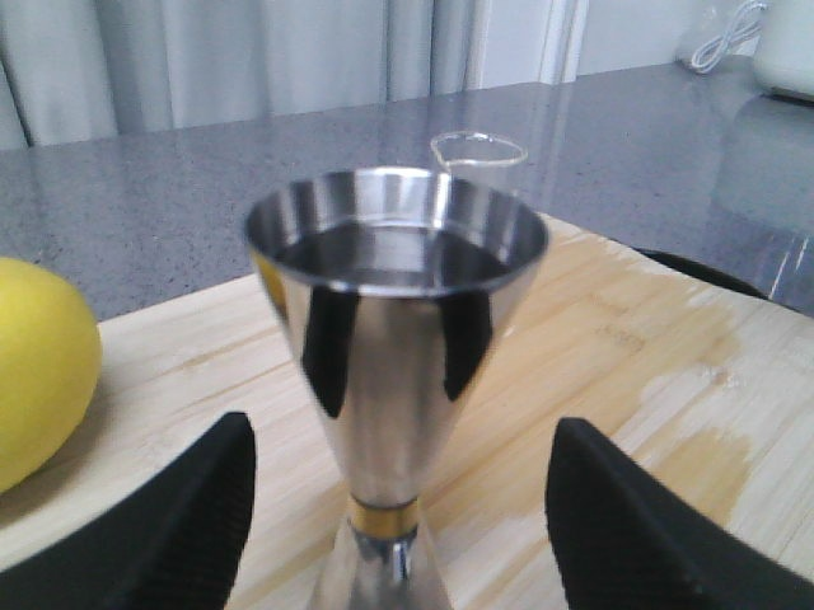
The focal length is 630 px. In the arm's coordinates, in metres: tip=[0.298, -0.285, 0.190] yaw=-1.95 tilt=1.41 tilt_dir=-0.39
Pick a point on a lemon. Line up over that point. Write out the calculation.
Lemon: pixel (48, 333)
Spot straight below the gripper: (398, 508)
Offset right in the picture ≈ -0.096 m
Offset up in the picture ≈ 0.060 m
Picture right, in the arm's axes = (cos(yaw), sin(yaw)) = (cos(-1.95), sin(-1.95)) = (-0.370, -0.929)
Picture up, in the arm's axes = (-sin(yaw), cos(yaw)) = (0.929, -0.370)
Move = offset right * picture right + offset up * picture up = -0.096 * (-0.370, -0.929) + 0.060 * (0.929, -0.370) = (0.091, 0.067) m
Goal = tip + move = (0.298, -0.285) + (0.091, 0.067) = (0.389, -0.218) m
Distance to move = sqrt(0.091^2 + 0.067^2) = 0.113 m
Lined up before moving (within 0.02 m)? 0.113 >= 0.02, so no
